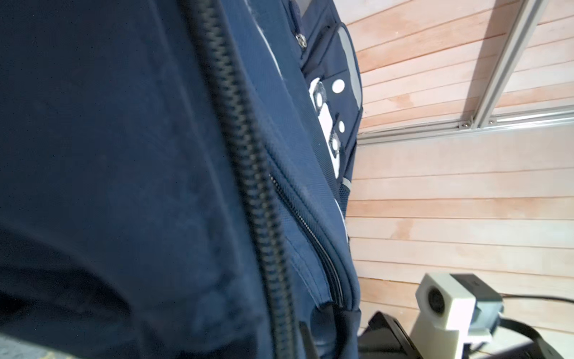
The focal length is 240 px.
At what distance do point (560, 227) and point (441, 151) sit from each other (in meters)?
0.328

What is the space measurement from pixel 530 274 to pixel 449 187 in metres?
0.273

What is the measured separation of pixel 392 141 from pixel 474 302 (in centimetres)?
74.3

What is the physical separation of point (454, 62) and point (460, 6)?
0.137 m

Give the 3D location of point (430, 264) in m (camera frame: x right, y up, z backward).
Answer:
(0.424, -0.237, -0.702)

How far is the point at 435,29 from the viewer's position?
522 millimetres

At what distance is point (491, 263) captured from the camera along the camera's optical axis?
649 mm

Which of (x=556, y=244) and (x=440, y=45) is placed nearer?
(x=440, y=45)

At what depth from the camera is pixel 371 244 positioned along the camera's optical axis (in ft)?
2.576

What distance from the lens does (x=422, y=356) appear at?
0.651 ft

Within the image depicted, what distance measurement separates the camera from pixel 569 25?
1.603ft

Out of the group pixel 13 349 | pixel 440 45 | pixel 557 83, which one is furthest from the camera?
pixel 557 83

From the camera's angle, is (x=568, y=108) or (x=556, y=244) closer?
(x=556, y=244)

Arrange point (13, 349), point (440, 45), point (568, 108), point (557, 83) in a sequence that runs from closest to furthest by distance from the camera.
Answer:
point (13, 349)
point (440, 45)
point (557, 83)
point (568, 108)

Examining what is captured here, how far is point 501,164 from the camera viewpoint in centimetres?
70.7

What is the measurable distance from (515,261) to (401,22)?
631 mm

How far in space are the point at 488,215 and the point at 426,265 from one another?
0.213 metres

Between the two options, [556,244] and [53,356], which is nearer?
[53,356]

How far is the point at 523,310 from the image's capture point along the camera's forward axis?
595 millimetres

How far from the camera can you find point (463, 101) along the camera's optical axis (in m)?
0.700

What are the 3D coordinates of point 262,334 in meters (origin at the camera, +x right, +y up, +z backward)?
(-0.007, -0.042, -0.067)

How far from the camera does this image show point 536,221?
2.091 feet

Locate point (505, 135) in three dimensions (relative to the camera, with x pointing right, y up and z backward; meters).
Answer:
(0.640, 0.117, -0.724)
